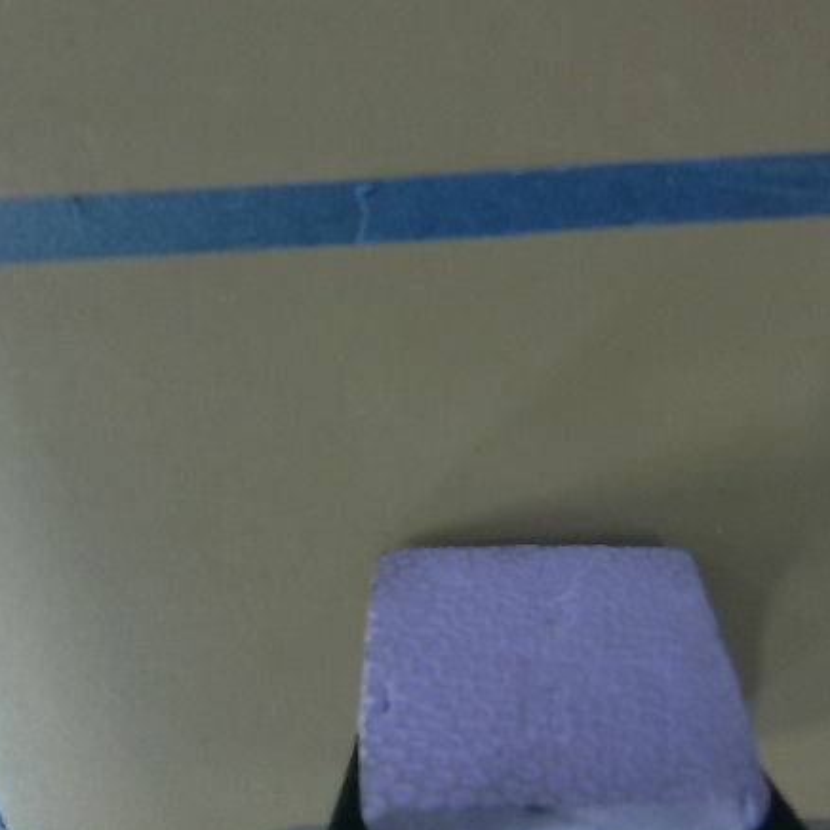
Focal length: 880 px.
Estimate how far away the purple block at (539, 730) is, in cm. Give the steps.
Actual size ~ 5.7 cm
Edge pixels: (360, 730), (749, 730)
Size in pixels = 749 - 360 = 389 px
Depth = focal length * actual size / size in pixels = 880 * 5.7 / 389 = 12.9 cm
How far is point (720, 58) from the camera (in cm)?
13.2
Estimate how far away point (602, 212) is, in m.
0.14
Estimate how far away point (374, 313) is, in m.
0.15
